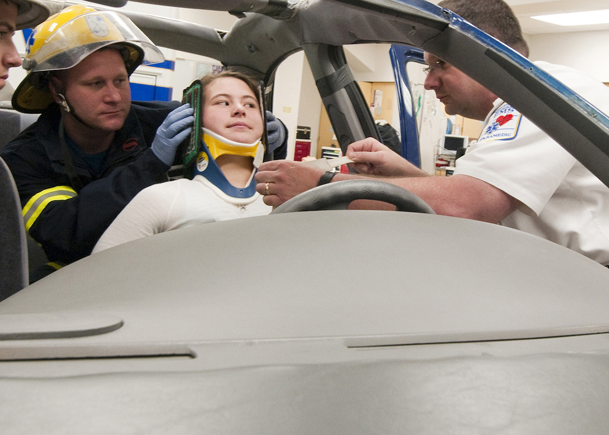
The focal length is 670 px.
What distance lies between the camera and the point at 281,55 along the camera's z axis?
2307 millimetres

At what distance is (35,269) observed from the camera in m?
2.15

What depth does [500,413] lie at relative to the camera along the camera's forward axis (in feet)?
2.01

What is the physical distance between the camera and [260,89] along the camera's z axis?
2.24 m

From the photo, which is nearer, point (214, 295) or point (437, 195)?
point (214, 295)

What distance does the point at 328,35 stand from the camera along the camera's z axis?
194 centimetres

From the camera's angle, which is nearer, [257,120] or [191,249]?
[191,249]

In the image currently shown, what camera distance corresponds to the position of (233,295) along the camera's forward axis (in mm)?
816

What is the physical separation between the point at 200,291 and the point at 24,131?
5.33ft

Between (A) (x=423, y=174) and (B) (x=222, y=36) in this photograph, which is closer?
(A) (x=423, y=174)

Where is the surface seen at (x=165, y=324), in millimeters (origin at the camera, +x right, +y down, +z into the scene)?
(-148, 112, 722)

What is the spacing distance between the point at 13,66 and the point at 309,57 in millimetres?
916

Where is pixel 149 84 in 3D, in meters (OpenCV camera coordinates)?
(-0.89, -0.76, 3.80)

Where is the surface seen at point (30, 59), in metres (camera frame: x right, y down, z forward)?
(-0.83, -0.48, 2.01)

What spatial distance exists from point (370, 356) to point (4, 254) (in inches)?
44.0

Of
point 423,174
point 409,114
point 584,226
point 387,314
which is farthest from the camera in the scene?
point 409,114

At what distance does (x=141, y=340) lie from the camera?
25.9 inches

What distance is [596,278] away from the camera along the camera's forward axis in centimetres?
102

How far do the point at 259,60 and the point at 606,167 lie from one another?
1466 millimetres

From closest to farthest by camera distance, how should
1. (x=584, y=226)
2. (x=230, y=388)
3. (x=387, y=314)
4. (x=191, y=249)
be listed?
(x=230, y=388) → (x=387, y=314) → (x=191, y=249) → (x=584, y=226)

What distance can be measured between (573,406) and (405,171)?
4.26 ft

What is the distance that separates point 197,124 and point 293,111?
1183 centimetres

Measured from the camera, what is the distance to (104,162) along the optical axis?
225 centimetres
